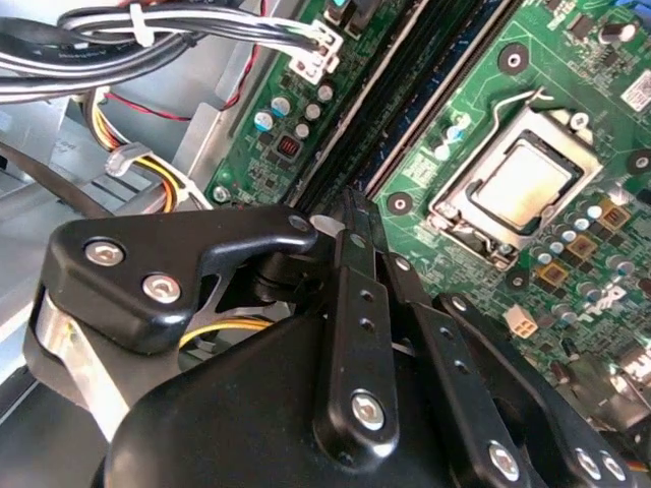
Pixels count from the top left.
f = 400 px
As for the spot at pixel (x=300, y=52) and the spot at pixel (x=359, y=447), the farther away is the spot at pixel (x=300, y=52).
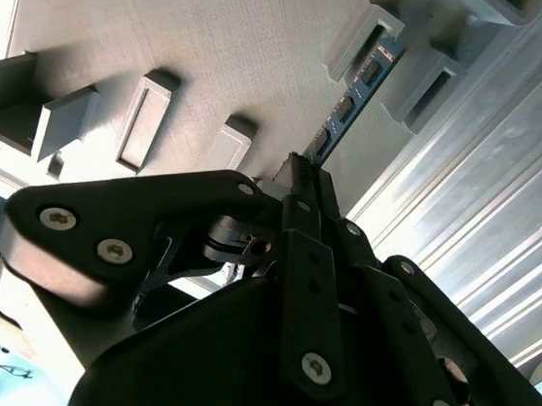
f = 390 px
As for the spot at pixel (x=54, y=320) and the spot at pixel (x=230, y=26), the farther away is the spot at pixel (x=230, y=26).
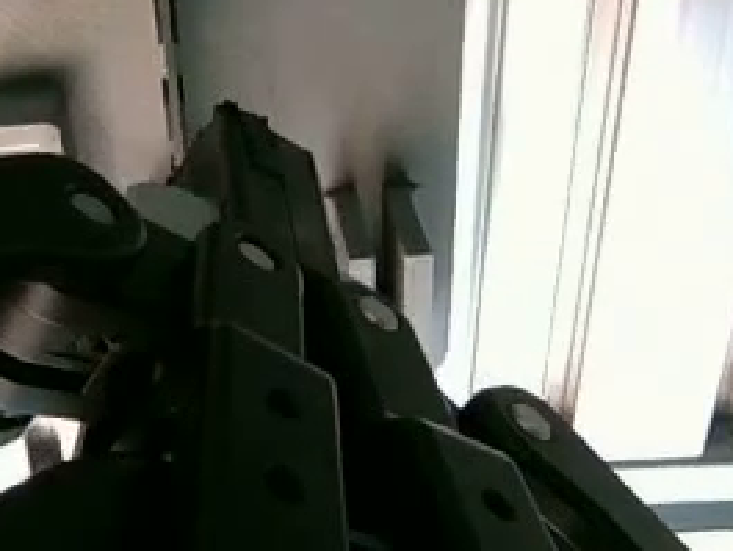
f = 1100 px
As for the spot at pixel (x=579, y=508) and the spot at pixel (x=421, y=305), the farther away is the spot at pixel (x=421, y=305).
